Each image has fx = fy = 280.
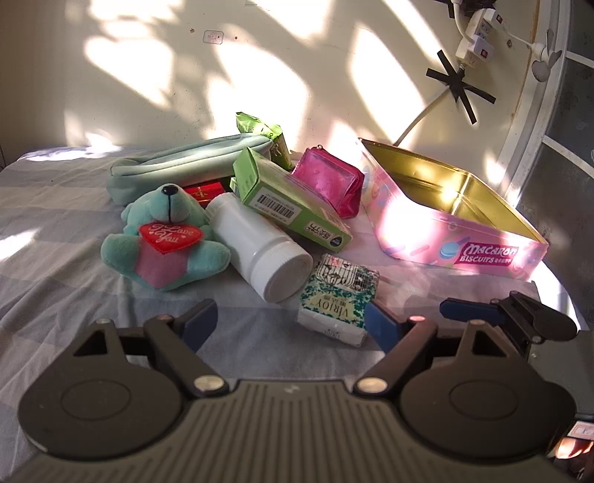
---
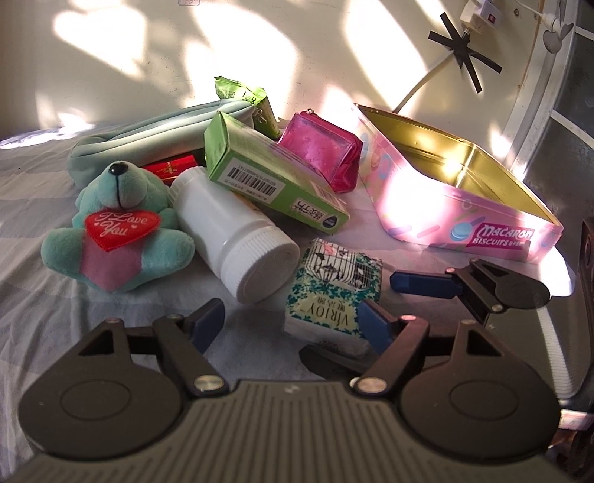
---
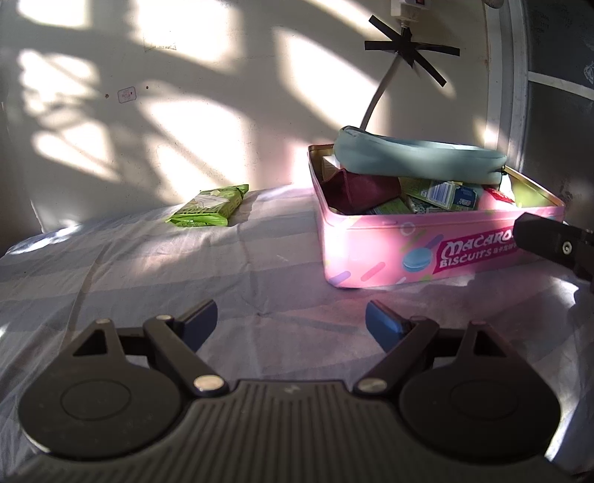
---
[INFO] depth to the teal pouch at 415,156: 24.5 centimetres
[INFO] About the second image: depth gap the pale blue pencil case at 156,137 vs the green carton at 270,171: 4.7 centimetres
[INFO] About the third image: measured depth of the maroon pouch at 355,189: 29.3 centimetres
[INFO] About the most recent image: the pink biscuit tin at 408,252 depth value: 22.3 centimetres
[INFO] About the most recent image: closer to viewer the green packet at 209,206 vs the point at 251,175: The green packet at 209,206
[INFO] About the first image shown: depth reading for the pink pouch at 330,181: 34.5 centimetres
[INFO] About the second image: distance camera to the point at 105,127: 37.0 centimetres
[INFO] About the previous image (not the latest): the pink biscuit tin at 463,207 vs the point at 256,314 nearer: The point at 256,314
